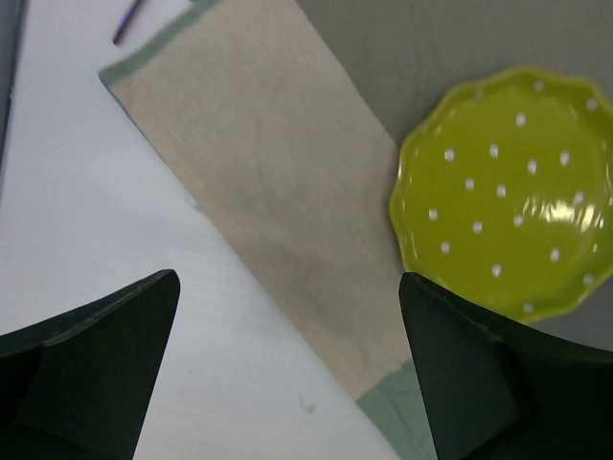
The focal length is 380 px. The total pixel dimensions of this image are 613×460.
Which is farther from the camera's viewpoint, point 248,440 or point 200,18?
point 248,440

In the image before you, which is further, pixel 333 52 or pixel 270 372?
pixel 270 372

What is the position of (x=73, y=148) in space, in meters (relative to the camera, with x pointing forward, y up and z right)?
(0.295, 0.070, -0.183)

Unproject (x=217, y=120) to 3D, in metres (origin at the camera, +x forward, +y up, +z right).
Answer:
(0.291, 0.090, -0.066)

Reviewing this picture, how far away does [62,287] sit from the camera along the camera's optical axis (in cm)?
31.0

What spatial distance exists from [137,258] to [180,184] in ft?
0.234

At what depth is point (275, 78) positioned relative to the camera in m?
0.288

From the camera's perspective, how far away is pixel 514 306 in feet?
1.020

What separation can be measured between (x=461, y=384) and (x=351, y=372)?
0.792ft

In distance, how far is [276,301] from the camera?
31.0cm

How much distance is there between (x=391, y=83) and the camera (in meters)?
0.290

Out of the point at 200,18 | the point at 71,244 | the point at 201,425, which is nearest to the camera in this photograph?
the point at 200,18

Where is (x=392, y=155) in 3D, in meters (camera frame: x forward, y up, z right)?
(0.298, 0.064, 0.071)

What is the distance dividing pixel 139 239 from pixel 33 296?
0.106 m

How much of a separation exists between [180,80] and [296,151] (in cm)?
10.4

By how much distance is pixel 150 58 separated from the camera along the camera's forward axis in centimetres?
28.5

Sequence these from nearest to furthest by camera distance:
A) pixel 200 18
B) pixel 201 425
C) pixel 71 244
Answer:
pixel 200 18 → pixel 71 244 → pixel 201 425

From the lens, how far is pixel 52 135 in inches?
11.56

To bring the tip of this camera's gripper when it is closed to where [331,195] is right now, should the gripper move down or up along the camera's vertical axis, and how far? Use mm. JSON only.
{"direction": "up", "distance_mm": 50}

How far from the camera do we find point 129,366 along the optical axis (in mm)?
108

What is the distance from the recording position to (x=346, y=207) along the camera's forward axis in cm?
30.1

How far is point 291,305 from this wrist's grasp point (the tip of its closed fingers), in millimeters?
167

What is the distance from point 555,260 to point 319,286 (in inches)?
7.72

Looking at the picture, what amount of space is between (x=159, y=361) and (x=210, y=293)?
0.594ft

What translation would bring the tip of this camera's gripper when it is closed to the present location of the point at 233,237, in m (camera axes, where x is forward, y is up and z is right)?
(0.153, 0.016, -0.050)

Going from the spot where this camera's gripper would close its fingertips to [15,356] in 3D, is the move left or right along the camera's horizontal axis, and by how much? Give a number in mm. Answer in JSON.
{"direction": "left", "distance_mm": 46}
